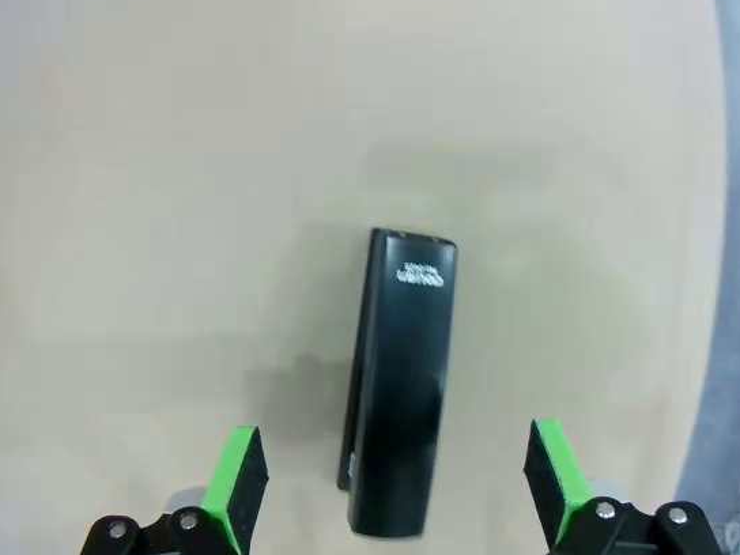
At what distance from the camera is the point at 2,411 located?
197 millimetres

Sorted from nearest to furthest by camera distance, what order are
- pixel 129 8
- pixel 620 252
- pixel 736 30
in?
pixel 129 8 → pixel 620 252 → pixel 736 30

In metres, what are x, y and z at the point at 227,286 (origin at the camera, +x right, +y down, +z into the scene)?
(-0.060, 0.003, 0.201)

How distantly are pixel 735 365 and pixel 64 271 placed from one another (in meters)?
1.60

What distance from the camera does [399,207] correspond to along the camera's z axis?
0.20 metres

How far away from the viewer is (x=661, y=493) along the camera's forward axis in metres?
0.23

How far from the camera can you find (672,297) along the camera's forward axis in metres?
0.22

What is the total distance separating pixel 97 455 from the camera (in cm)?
20.4

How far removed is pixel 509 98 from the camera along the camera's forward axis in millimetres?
204

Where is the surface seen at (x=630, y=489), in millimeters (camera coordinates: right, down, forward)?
(146, 118, 232)

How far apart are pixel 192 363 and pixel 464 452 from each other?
0.13m

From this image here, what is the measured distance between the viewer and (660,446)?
0.23m

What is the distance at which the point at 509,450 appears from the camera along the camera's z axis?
0.725ft

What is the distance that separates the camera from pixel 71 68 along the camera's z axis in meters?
0.18

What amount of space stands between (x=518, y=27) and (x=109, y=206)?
0.654 ft

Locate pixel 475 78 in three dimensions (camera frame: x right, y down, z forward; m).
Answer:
(0.045, -0.088, 0.201)

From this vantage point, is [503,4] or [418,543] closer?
[503,4]

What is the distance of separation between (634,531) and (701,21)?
0.27 metres

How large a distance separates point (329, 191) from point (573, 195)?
110mm

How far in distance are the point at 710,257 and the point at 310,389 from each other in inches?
8.59

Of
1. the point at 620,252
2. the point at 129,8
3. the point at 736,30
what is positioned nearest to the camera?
the point at 129,8

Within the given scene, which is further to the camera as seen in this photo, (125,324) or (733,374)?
(733,374)
